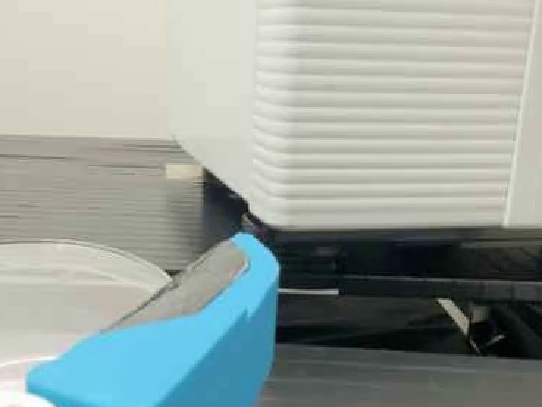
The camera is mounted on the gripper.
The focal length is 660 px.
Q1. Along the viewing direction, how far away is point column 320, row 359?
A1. 11.3 in

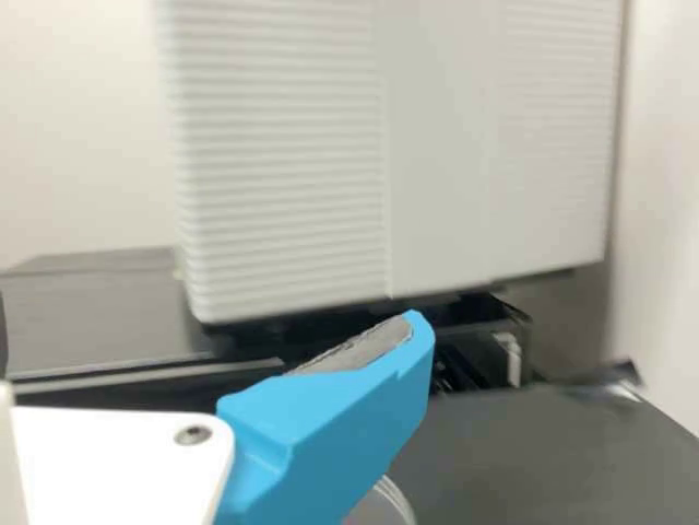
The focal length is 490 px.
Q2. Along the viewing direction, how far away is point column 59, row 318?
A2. 19.7 in

